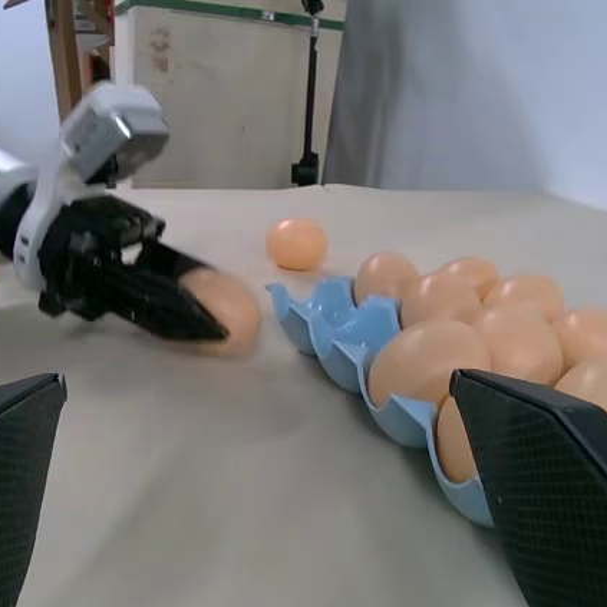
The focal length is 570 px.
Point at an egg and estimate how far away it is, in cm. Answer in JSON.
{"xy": [416, 365], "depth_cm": 21.7}
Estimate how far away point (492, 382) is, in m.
0.09
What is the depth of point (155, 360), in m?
0.29
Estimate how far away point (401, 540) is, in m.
0.20
